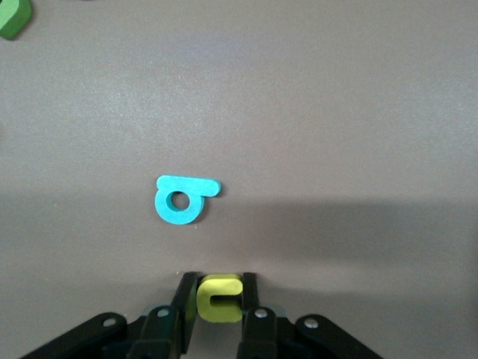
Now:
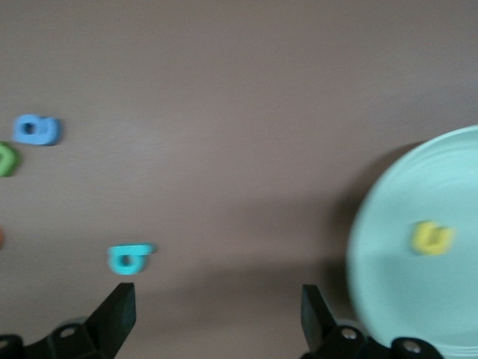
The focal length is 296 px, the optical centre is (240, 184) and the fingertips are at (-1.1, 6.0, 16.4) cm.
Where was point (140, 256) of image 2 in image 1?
[201, 196]
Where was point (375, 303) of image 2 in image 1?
out of view
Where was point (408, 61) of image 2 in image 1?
out of view
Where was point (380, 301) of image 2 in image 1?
out of view
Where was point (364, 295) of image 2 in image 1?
out of view
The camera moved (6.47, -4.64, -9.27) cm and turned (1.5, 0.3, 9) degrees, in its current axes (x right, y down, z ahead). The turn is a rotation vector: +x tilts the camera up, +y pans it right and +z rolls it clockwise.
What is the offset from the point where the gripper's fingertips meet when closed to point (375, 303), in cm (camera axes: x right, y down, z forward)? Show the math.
Match in image 1: out of view, so can't triangulate
Depth: about 23.2 cm
Right of the camera = (x - centre x) * depth / focal length = (375 - 240) * 23.2 / 296 = 10.6 cm
Down from the camera = (y - centre y) * depth / focal length = (303 - 184) * 23.2 / 296 = 9.3 cm
From the fingertips = (right, down, depth) - fingertips = (10.6, 9.3, 23.2) - (-1.1, 6.0, 16.4) = (11.7, 3.3, 6.8) cm
Would closing now pinch that exact spot? no
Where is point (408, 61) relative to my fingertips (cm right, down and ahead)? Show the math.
Match in image 1: out of view, so can't triangulate
Depth: about 23.4 cm
Right of the camera = (x - centre x) * depth / focal length = (408 - 240) * 23.4 / 296 = 13.3 cm
Down from the camera = (y - centre y) * depth / focal length = (61 - 184) * 23.4 / 296 = -9.7 cm
From the fingertips = (right, down, depth) - fingertips = (13.3, -9.7, 23.4) - (-1.1, 6.0, 16.4) = (14.4, -15.7, 7.0) cm
Would closing now pinch that exact spot? no
